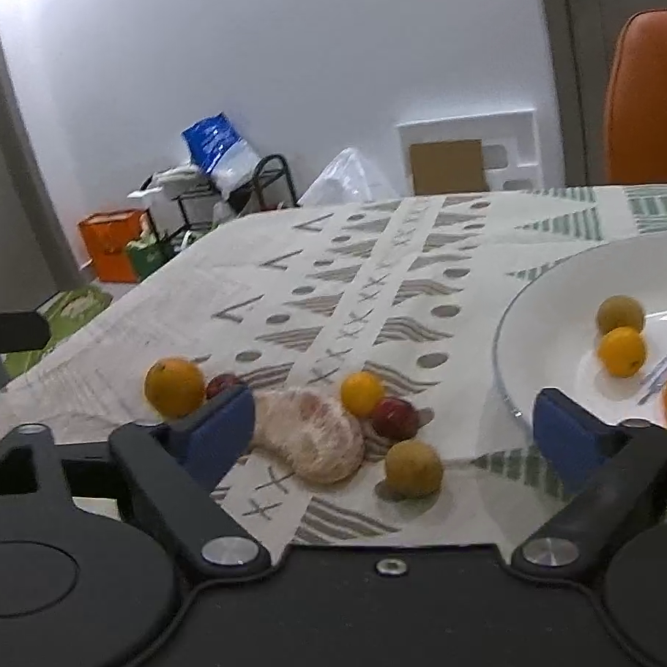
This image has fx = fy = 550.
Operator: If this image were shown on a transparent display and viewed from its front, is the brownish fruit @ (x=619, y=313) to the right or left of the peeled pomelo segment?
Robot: right
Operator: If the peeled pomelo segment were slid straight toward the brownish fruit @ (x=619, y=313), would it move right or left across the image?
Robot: right
